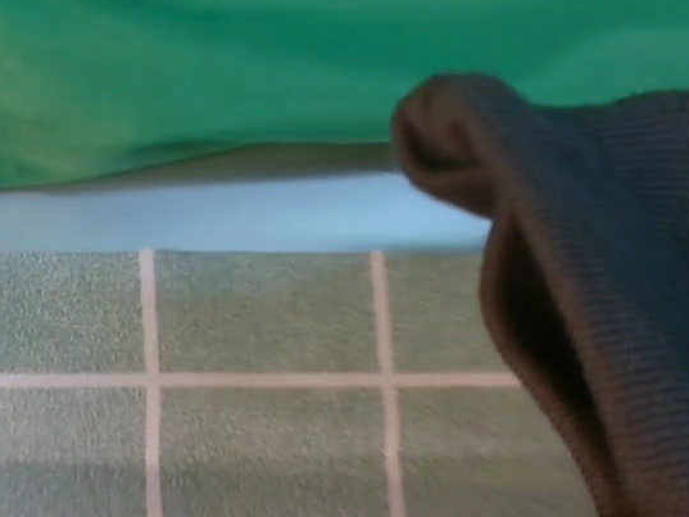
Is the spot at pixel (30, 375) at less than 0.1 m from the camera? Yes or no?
no
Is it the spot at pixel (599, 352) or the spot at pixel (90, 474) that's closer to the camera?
the spot at pixel (599, 352)
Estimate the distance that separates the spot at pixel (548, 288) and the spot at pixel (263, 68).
approx. 0.091 m
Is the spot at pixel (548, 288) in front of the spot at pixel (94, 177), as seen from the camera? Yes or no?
yes
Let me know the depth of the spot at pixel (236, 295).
approx. 0.212 m
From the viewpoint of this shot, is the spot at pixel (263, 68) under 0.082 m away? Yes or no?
no
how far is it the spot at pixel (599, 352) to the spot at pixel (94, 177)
approx. 0.117 m
